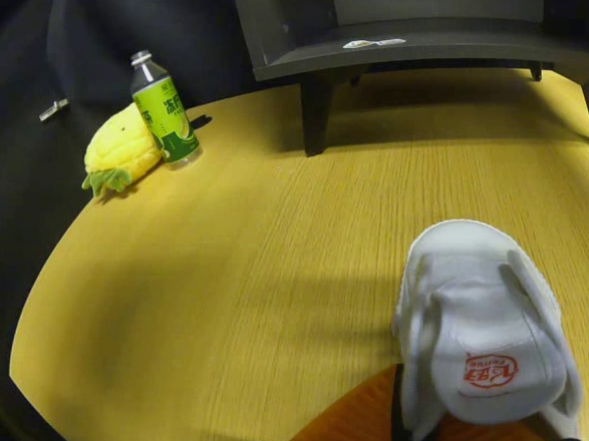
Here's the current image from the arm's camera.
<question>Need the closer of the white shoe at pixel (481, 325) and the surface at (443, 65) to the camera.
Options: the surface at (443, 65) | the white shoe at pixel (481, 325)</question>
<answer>the white shoe at pixel (481, 325)</answer>
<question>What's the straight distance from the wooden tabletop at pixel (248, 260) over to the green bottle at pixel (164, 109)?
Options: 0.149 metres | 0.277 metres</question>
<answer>0.277 metres</answer>
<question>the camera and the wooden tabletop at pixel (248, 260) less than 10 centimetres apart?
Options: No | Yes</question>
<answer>No</answer>
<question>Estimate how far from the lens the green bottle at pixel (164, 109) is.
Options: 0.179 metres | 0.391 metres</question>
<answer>0.391 metres</answer>
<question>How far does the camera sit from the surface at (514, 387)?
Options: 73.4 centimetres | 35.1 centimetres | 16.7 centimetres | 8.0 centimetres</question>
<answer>8.0 centimetres</answer>
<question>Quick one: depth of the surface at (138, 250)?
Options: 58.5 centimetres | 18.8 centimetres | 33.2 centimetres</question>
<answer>33.2 centimetres</answer>
